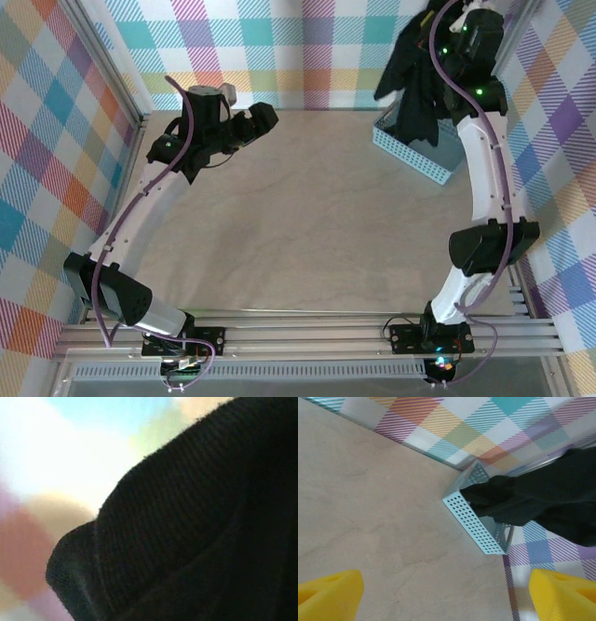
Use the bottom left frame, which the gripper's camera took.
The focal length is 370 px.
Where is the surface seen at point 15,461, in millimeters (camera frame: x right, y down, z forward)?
(-118, -42, 347)

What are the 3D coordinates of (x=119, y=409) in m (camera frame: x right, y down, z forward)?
(-0.024, -0.080, 0.314)

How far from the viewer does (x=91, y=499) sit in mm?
353

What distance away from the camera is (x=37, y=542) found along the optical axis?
0.38 metres

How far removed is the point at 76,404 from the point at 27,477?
84 mm

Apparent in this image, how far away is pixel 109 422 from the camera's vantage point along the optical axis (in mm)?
320

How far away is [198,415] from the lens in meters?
0.31

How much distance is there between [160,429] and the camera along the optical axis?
317mm

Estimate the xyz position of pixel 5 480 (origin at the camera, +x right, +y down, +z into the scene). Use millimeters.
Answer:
(-131, -26, 356)

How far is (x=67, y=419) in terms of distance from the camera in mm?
324

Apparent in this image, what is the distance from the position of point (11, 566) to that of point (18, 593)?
3.7cm

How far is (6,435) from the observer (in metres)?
0.34

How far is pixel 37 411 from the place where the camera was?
1.063ft

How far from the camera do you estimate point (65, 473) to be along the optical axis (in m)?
0.34
